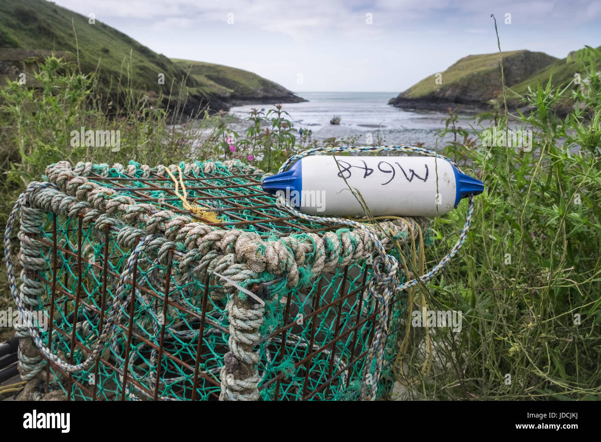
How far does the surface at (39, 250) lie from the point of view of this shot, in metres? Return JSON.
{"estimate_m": 1.031}
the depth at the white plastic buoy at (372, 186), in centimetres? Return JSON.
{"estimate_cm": 88.7}
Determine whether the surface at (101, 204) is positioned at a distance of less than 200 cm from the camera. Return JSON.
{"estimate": true}
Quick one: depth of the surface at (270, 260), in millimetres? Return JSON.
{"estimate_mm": 664}
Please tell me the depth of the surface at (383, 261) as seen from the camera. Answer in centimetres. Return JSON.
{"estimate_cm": 83.0}
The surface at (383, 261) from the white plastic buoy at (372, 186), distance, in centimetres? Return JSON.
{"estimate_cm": 13.3}
